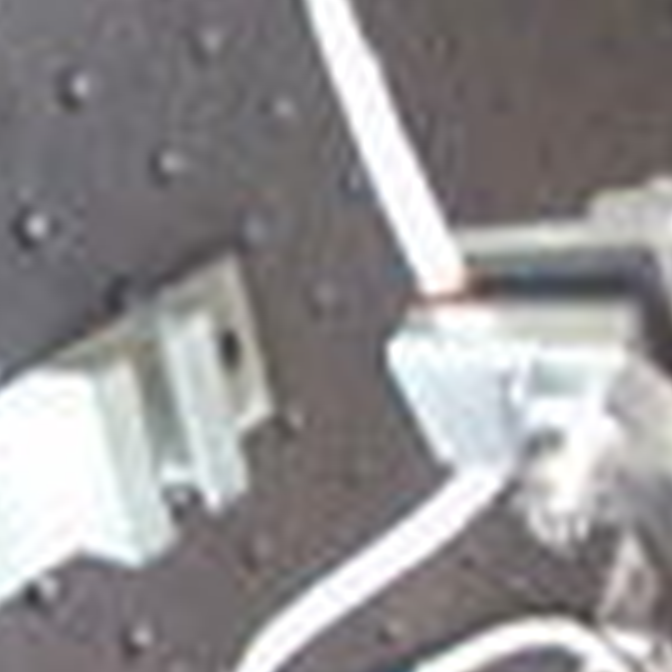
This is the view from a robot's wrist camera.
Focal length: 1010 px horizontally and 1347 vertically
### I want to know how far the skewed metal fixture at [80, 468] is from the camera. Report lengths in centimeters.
18.2 centimeters

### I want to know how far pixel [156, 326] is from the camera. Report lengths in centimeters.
19.4 centimeters

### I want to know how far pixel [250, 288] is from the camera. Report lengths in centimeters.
22.9 centimeters

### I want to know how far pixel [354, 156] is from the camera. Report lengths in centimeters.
25.1 centimeters

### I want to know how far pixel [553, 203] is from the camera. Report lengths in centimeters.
30.9 centimeters

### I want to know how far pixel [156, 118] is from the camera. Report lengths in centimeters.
21.2 centimeters

